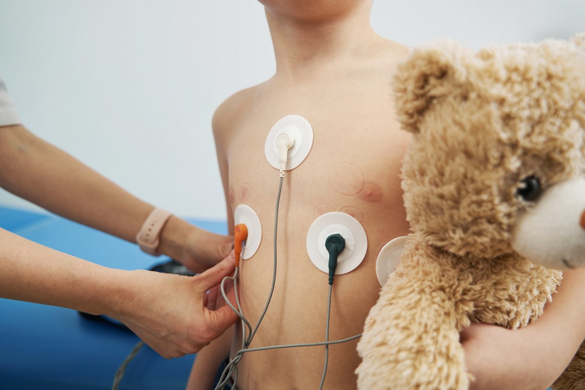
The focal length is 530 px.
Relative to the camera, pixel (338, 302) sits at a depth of 407 mm.
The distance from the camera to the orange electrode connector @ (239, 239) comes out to 456 mm.
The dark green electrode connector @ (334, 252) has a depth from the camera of 395 mm.
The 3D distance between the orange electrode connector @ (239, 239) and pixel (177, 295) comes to 74 mm.
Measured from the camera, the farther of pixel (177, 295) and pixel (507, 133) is pixel (177, 295).
